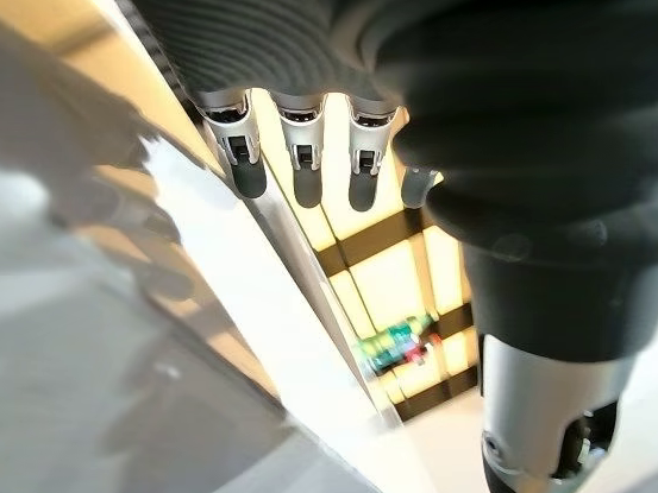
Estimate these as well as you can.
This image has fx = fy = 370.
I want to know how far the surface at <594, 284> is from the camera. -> 2.5 in
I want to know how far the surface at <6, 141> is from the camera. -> 3.2 in
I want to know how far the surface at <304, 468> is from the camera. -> 5.2 in
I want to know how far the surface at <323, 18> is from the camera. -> 2.6 in
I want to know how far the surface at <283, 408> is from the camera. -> 5.3 in
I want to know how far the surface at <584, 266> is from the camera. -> 2.4 in
